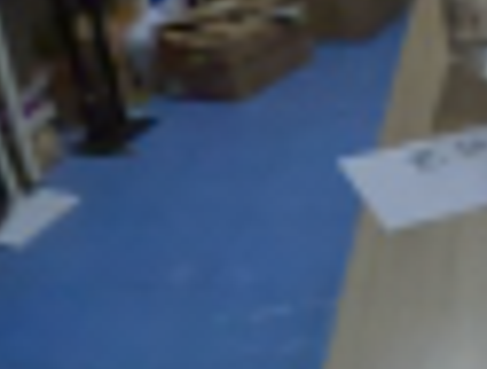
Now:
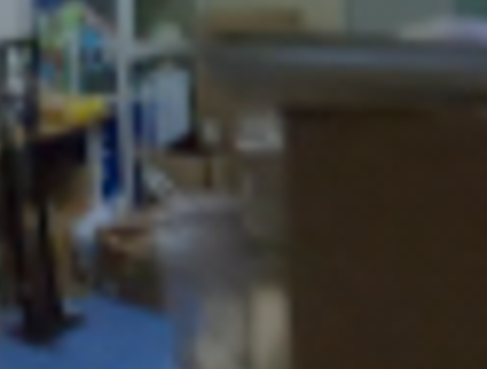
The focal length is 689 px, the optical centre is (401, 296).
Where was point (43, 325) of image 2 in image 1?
[110, 134]
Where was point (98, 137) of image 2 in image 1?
out of view
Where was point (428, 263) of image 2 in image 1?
out of view
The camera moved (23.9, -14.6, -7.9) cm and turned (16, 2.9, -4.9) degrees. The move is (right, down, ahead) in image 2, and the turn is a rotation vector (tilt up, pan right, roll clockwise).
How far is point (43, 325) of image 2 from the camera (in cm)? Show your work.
In image 1: (110, 134)
Lens distortion: too large to triangulate
Depth by eye ≈ 237.3 cm
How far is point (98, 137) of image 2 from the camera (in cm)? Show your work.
In image 1: out of view, so can't triangulate
Depth by eye ≈ 299.2 cm
